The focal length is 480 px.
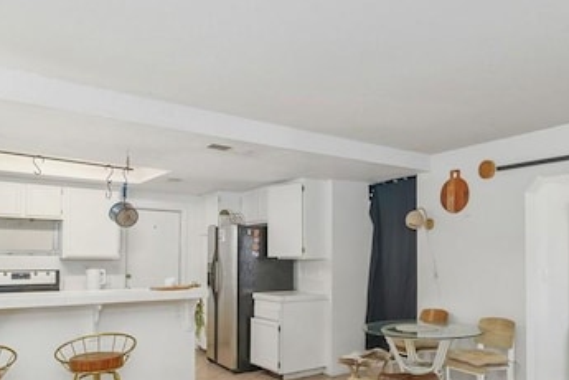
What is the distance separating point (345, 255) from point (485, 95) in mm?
2930

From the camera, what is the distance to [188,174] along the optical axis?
5548 mm

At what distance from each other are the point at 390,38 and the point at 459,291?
2.96 m

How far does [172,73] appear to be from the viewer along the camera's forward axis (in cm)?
308

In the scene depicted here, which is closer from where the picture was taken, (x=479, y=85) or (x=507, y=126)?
(x=479, y=85)

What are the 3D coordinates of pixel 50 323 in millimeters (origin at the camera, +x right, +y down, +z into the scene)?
(-1663, 984, 3692)

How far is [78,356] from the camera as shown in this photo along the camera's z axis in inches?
138

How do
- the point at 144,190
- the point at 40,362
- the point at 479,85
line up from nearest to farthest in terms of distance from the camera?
the point at 479,85, the point at 40,362, the point at 144,190

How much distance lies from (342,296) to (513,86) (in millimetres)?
3325

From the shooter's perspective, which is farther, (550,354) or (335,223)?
(335,223)

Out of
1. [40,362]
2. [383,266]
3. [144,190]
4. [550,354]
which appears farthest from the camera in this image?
[144,190]

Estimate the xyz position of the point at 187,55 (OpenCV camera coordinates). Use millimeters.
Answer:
(-497, -710, 2805)

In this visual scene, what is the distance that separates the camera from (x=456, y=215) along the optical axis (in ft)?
15.1

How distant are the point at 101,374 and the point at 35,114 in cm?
184

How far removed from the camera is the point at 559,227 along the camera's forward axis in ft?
14.8

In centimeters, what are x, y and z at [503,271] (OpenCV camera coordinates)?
(202, 74, 406)

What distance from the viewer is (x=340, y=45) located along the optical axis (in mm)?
2545

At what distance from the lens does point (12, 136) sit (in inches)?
161

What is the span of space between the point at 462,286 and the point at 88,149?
3.63 meters

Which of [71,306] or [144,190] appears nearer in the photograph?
[71,306]

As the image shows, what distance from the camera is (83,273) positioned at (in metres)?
6.30

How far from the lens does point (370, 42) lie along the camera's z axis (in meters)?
2.49

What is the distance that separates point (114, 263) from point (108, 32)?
450cm
